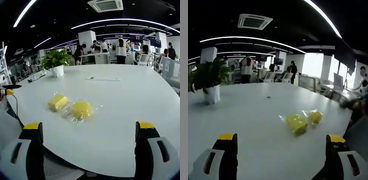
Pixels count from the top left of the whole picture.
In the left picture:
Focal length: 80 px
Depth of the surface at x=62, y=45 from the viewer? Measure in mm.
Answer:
Depth: 5313 millimeters.
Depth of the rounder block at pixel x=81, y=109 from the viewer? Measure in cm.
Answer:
About 30.7 centimeters from the camera.
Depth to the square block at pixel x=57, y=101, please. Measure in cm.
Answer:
Roughly 35.9 centimeters.
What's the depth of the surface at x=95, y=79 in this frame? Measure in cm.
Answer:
64.3 centimeters.
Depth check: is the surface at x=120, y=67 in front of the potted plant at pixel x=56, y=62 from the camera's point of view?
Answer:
No
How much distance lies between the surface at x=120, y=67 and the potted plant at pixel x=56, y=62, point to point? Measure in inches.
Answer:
29.4 inches or so.
